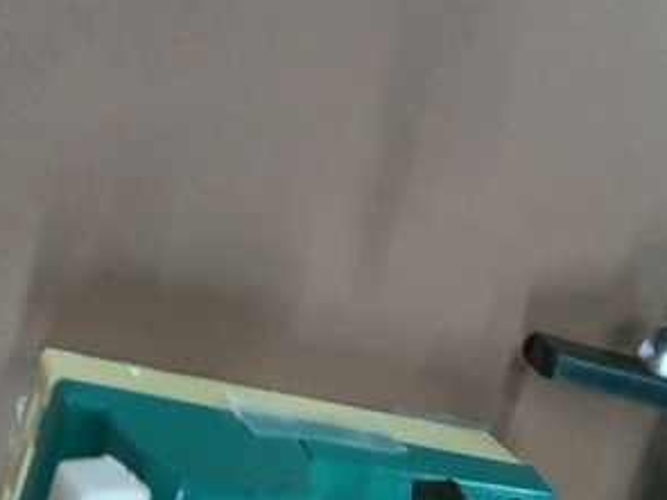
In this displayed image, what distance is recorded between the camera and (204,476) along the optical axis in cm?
15.8

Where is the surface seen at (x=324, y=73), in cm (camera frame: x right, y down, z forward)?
(-0.2, -3.9, 19.3)

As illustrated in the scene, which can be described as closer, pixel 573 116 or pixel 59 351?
pixel 59 351

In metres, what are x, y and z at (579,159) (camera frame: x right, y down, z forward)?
(0.061, -0.023, 0.228)

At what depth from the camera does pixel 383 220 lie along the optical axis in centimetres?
20.9

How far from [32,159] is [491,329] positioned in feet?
0.403

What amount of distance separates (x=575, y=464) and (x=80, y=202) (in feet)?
0.517

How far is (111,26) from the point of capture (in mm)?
170

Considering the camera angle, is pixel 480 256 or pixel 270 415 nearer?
pixel 270 415

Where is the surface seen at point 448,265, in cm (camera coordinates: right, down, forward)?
(2.7, 0.3, 22.0)

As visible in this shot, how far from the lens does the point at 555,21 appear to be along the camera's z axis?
0.701ft

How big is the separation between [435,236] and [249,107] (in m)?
0.058

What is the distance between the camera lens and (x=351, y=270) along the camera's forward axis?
0.687ft

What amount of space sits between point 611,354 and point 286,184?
96 mm

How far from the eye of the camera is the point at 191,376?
0.199 m

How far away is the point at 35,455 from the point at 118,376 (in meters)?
0.023

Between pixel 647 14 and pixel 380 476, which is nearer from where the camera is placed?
pixel 380 476

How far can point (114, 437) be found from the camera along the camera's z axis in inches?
6.43

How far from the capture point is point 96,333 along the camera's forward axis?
18.7cm

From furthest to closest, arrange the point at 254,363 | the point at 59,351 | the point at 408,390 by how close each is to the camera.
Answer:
the point at 408,390 > the point at 254,363 > the point at 59,351

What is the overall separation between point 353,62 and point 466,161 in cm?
3.9

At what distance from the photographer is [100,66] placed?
0.563 feet

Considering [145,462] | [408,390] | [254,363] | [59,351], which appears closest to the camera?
[145,462]
